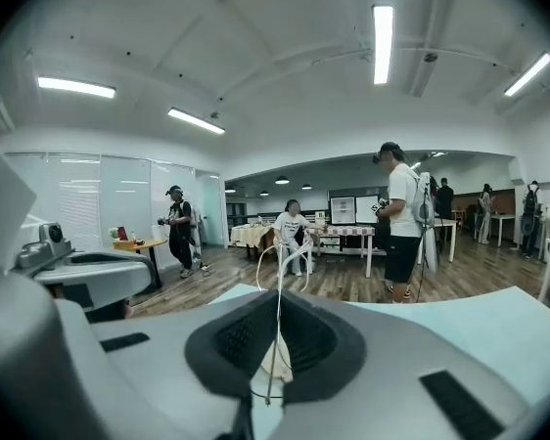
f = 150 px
Query: Give the depth of pixel (350, 280) relative to the camera. Measure in m. Answer in JSON.
Result: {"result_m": 1.88}
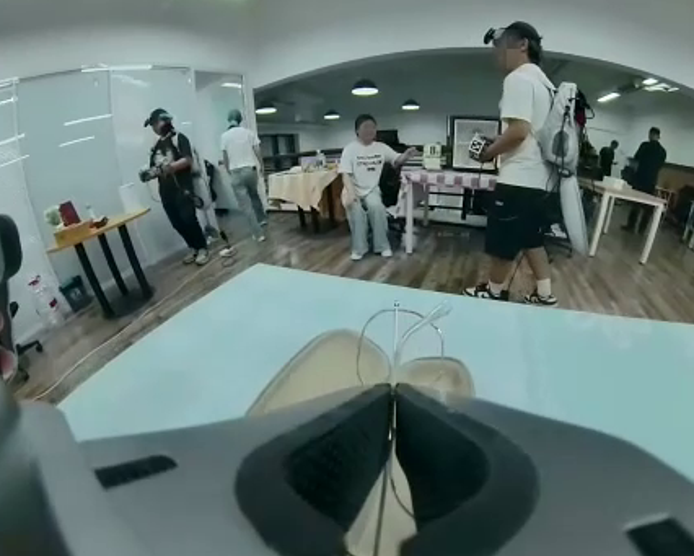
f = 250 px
Query: Give the depth of pixel (325, 258) relative to the camera. Measure in m. Answer in JSON.
Result: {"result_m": 2.33}
